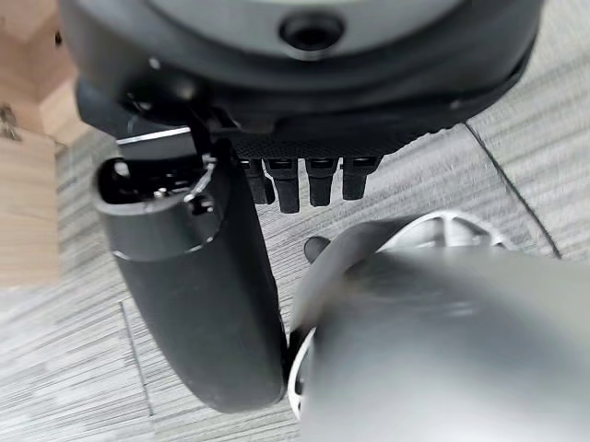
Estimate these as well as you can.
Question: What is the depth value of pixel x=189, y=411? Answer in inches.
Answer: Around 24.1 in.

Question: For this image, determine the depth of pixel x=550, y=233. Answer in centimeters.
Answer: Around 44.6 cm.

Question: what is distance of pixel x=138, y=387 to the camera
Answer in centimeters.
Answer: Around 65.9 cm.

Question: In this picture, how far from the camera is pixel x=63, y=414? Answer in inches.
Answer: Around 29.0 in.

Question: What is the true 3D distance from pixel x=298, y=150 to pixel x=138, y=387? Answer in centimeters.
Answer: Around 79.8 cm.

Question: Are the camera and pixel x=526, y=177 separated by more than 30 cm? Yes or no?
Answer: Yes.

